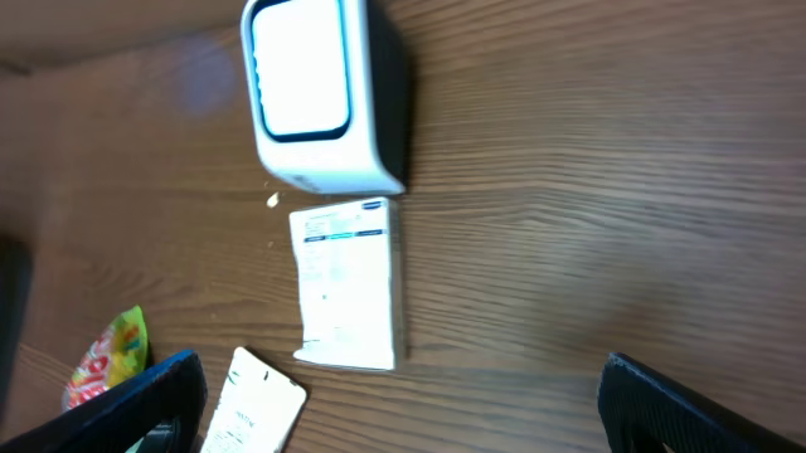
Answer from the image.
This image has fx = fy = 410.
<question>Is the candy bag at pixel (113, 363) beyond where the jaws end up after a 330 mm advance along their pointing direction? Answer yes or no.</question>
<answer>no</answer>
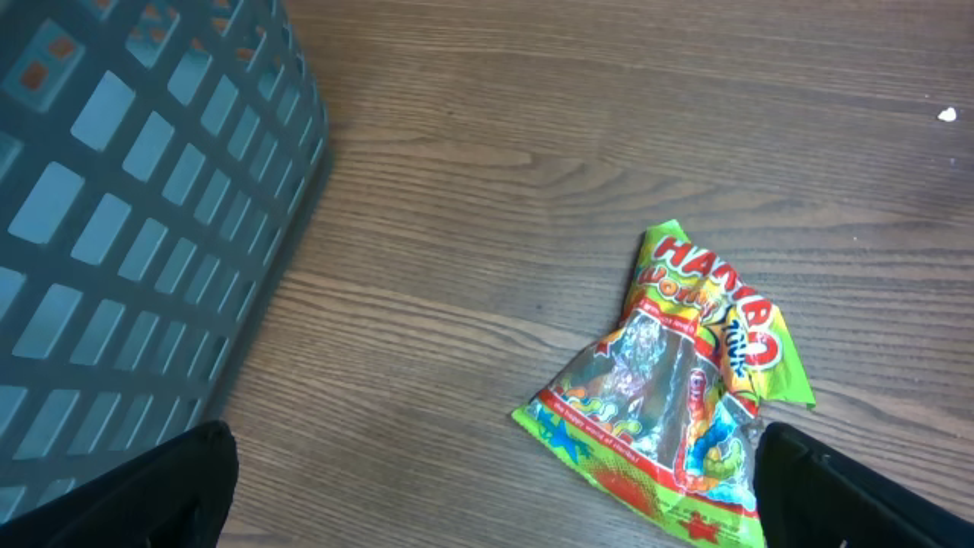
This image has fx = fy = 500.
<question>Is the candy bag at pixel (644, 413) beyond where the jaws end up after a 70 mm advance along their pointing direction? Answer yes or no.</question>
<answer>yes</answer>
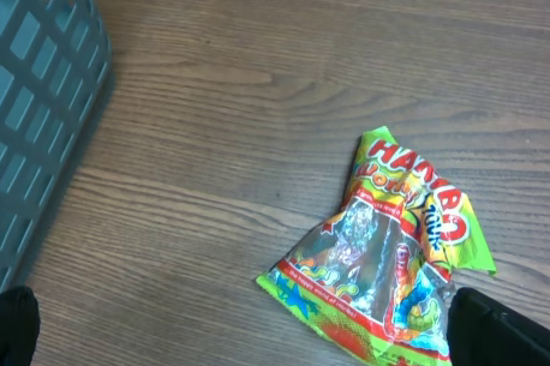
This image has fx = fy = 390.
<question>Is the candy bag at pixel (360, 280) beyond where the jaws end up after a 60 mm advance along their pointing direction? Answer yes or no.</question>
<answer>yes</answer>
